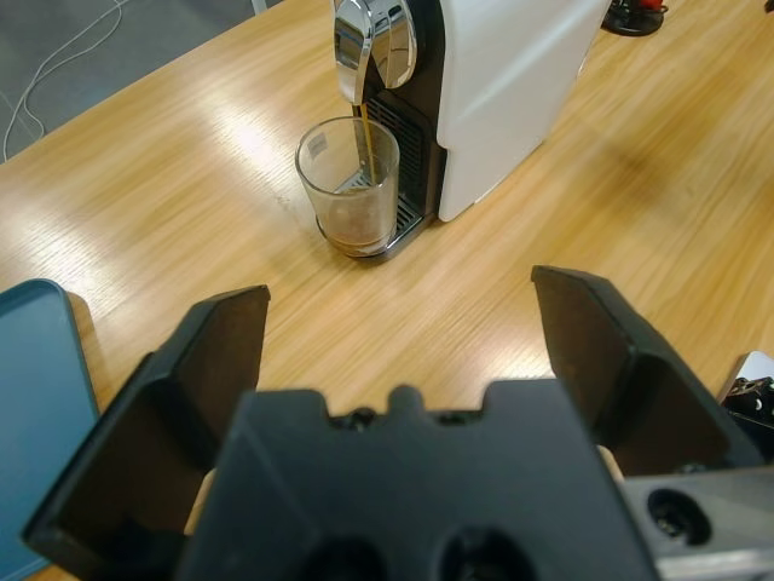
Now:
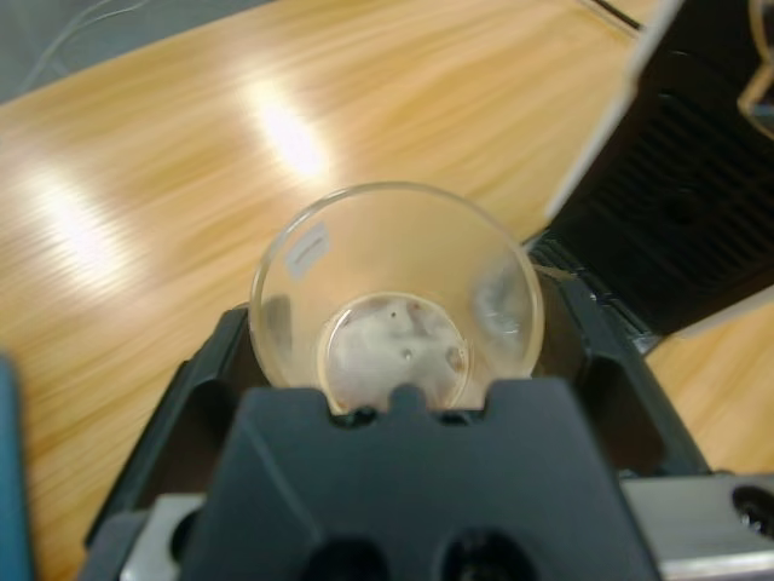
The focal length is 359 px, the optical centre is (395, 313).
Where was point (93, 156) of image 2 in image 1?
[87, 173]
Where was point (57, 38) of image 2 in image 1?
[19, 89]
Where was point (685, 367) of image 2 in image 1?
[452, 237]
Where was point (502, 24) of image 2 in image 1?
hidden
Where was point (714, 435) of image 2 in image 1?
[466, 269]
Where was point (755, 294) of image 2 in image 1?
[428, 178]
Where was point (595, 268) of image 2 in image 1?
hidden
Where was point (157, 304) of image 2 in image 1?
[140, 249]
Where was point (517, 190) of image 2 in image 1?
hidden
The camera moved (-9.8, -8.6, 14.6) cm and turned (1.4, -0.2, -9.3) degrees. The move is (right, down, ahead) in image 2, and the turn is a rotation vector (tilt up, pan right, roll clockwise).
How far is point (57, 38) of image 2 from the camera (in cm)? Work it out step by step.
Same point in image 1: (19, 89)
Lens distortion: too large to triangulate
Depth by eye: about 142.7 cm
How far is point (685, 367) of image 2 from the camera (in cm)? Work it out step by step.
Same point in image 1: (452, 237)
Lens distortion: small
Without the rotation = (452, 237) rotated by (-1.4, 0.2, 9.3) degrees = (464, 256)
Shift in x = 464 - 685 = -221 px
Pixels from centre = 464 - 395 = 69 px
Depth = (focal length * move right - pixels from centre * move ahead) / shift = (359 * (-9.8) - 69 * 14.6) / (-221) = (-3518.2 - 1007.4) / (-221) = -4525.6 / (-221) = 20.5 cm
